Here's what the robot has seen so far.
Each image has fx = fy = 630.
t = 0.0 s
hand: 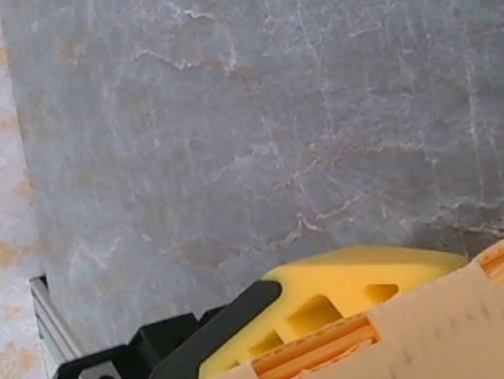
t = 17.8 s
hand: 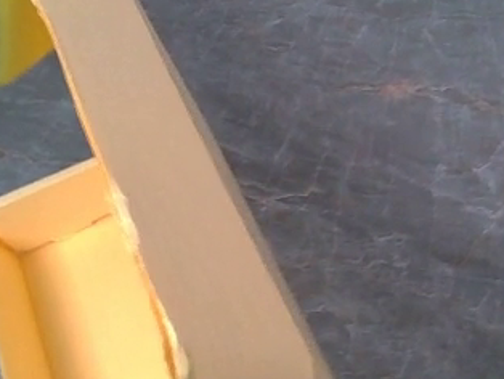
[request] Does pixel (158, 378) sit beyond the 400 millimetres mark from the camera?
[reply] no
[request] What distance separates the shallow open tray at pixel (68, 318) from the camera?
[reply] around 286 millimetres
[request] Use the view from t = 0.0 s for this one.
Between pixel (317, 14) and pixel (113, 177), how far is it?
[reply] around 234 millimetres
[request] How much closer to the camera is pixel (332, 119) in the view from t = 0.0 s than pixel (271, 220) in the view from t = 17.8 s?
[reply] 103 millimetres
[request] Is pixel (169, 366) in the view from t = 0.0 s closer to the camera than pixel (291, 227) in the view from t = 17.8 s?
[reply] yes
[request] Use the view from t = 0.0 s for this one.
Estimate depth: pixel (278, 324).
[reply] around 130 millimetres
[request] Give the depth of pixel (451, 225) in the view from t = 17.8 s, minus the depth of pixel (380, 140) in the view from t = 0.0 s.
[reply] 105 millimetres
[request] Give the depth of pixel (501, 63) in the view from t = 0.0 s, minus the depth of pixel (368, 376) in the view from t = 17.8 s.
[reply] -119 millimetres
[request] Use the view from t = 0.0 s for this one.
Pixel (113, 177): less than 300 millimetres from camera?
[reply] no
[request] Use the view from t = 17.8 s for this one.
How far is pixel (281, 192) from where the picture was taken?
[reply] around 305 millimetres
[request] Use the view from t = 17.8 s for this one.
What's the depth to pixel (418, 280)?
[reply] around 273 millimetres
